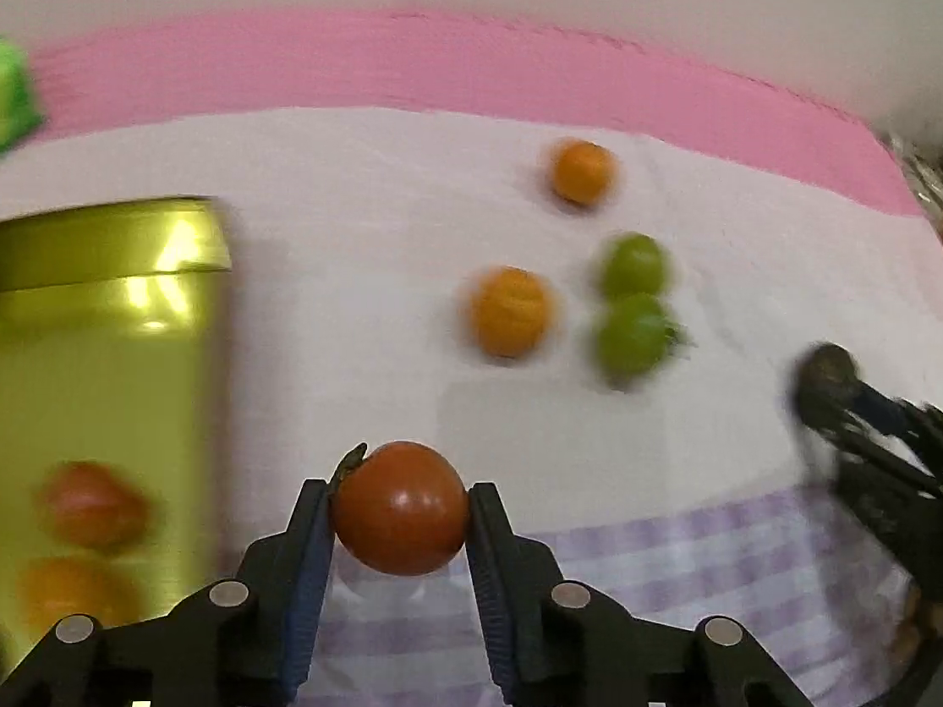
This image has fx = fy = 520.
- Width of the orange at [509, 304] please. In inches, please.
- 1.3 in.
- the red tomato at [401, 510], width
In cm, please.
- 2.9 cm.
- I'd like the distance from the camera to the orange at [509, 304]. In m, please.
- 0.193 m.
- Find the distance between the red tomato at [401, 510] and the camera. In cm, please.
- 10.5 cm.
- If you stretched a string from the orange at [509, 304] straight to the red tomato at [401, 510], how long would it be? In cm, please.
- 11.1 cm.
